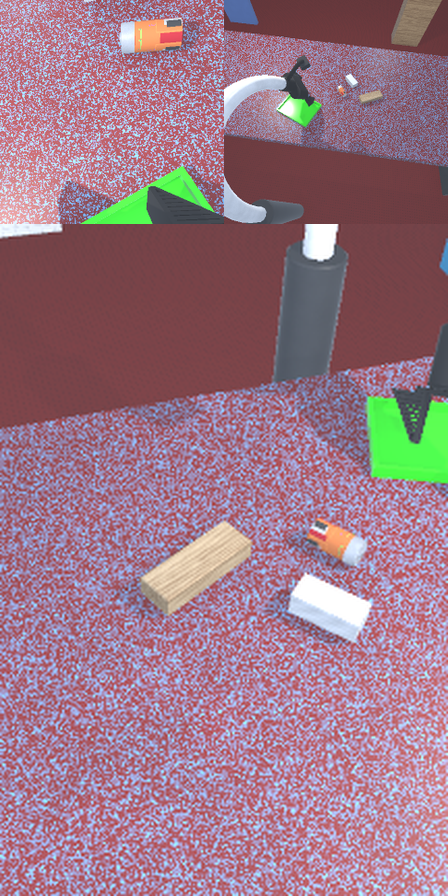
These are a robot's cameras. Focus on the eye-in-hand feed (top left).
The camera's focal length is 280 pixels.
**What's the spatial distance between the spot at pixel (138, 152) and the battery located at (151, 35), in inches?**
approx 3.9 in

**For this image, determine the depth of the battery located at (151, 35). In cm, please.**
Maybe 24.6 cm.

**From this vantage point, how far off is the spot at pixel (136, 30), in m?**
The spot at pixel (136, 30) sits about 0.247 m away.

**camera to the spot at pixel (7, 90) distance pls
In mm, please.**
Maybe 266 mm.

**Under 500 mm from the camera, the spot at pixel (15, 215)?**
yes

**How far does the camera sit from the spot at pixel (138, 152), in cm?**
23.8 cm, roughly.

